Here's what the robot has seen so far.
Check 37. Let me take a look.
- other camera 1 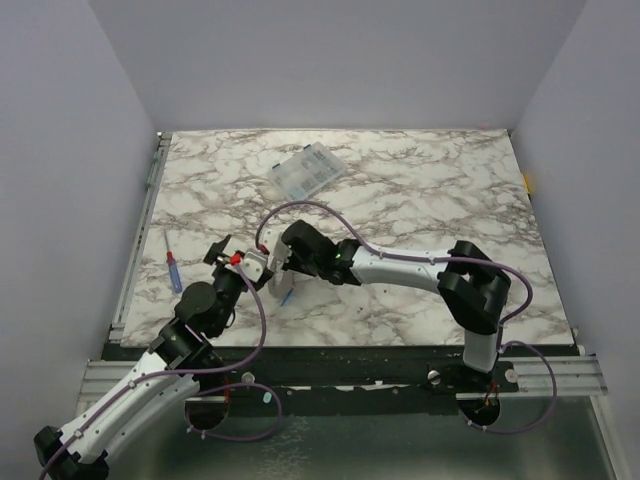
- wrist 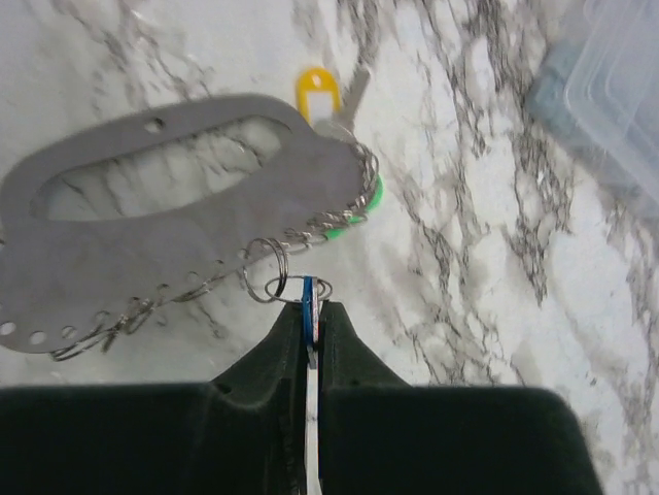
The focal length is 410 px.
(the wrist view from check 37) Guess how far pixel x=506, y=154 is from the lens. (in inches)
10.0 in
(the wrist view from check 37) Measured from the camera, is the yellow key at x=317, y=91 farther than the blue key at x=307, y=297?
Yes
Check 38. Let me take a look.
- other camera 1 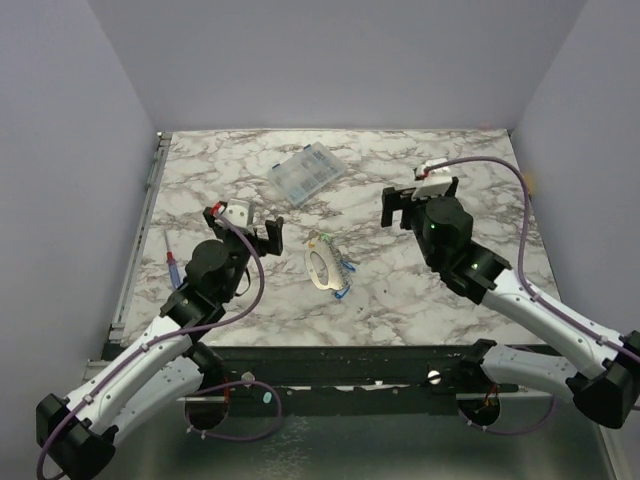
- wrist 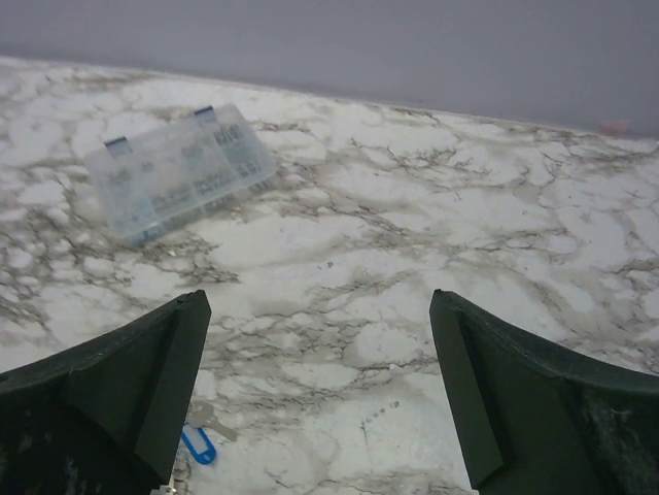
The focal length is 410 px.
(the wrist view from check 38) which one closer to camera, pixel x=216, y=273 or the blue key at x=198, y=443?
The blue key at x=198, y=443
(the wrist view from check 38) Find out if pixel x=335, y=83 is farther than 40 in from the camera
No
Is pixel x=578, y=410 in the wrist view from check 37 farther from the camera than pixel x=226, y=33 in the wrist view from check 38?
No
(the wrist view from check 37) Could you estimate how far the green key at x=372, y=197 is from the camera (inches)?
8.3 in
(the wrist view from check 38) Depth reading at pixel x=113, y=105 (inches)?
23.5 in
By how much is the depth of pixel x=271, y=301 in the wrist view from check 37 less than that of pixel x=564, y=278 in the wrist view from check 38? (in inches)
10.3 in
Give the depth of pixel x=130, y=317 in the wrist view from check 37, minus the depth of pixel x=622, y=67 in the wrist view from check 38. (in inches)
-13.8 in
